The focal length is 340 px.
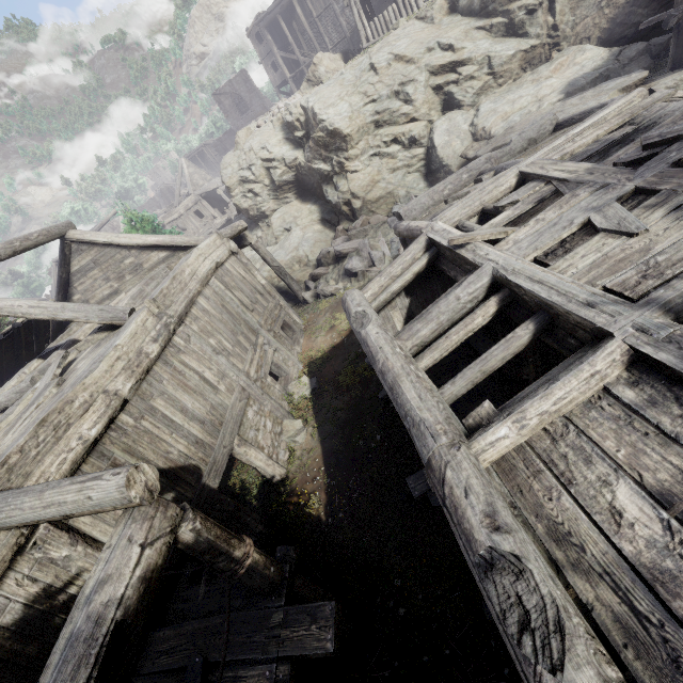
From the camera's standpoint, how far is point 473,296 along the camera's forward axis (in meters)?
5.09

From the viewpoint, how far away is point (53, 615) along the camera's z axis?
4258mm

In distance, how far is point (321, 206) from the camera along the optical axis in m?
18.7

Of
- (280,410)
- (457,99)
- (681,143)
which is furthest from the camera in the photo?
(457,99)

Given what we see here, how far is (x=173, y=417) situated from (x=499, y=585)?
647 cm

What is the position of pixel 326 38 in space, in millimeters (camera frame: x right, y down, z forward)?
(-1647, -32198, 36344)

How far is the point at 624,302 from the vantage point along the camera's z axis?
3.42m

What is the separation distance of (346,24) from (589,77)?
32.9 metres

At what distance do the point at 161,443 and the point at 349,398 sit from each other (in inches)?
194

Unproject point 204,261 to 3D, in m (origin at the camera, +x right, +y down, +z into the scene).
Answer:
(-4.09, -2.37, 10.20)

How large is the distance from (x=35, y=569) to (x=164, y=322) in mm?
4835

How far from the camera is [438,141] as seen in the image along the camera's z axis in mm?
14375

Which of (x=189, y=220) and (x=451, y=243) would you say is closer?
(x=451, y=243)

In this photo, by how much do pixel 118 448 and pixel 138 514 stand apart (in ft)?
9.37

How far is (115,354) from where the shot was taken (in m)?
6.51

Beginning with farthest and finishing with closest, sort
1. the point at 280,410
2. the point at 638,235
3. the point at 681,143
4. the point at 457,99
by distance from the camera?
1. the point at 457,99
2. the point at 280,410
3. the point at 681,143
4. the point at 638,235

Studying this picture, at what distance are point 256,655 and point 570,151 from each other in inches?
365

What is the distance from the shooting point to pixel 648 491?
8.36 ft

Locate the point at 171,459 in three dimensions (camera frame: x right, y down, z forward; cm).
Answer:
(-327, 226, 655)

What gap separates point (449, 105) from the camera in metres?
14.8

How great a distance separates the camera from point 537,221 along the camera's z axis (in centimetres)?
531

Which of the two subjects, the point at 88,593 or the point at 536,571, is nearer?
the point at 536,571

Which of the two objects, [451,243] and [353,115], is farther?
[353,115]
